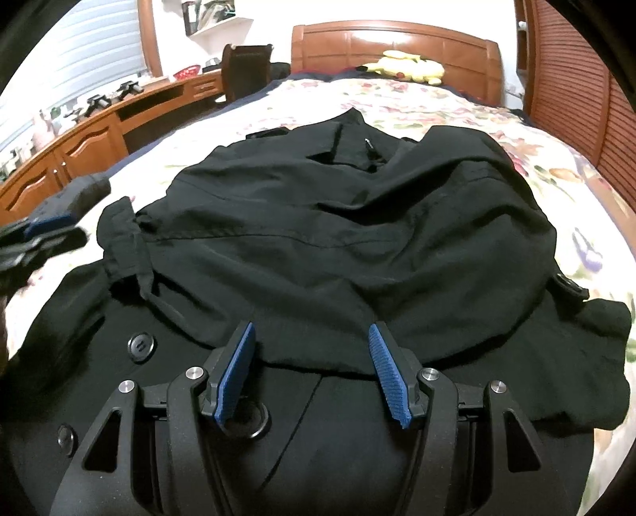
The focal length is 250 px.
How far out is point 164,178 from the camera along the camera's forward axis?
36.0cm

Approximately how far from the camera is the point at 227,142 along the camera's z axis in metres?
0.455

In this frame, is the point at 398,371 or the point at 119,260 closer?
the point at 398,371

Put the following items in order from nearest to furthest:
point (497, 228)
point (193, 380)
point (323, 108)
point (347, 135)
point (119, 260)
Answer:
point (193, 380), point (497, 228), point (119, 260), point (347, 135), point (323, 108)

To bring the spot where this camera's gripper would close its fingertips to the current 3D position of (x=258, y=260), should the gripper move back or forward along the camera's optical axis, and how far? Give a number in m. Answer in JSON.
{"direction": "forward", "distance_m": 0.031}

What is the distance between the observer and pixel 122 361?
119 mm

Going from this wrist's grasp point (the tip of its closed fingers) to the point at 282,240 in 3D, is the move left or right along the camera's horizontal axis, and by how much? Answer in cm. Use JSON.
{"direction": "left", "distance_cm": 2.1}

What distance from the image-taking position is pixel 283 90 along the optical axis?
1101 mm

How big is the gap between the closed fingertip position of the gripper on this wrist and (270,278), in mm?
42

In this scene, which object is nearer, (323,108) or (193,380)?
(193,380)

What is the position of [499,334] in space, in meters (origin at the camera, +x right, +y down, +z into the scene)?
(0.101, 0.038, 0.098)

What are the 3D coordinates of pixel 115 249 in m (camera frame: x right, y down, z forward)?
(-0.154, -0.011, 0.147)

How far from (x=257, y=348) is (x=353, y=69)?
5.110ft

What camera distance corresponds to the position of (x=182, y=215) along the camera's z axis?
186 mm

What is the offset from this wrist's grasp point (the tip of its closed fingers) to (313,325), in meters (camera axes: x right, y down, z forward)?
(0.000, -0.003, 0.001)

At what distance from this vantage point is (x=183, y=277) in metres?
0.155

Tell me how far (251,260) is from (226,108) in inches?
41.17

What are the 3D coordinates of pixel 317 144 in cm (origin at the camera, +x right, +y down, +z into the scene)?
(0.8, -16.6, 31.4)

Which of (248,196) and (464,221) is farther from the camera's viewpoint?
(248,196)

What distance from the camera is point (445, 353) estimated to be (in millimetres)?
103

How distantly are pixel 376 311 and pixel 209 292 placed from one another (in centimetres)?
10.3

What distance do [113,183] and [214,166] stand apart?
1.337 feet

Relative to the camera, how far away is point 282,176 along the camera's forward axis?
0.752 ft

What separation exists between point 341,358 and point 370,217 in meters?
0.105

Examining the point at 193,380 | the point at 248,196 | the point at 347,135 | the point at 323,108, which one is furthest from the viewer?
the point at 323,108

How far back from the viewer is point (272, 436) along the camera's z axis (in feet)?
0.281

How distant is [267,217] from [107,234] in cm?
14.1
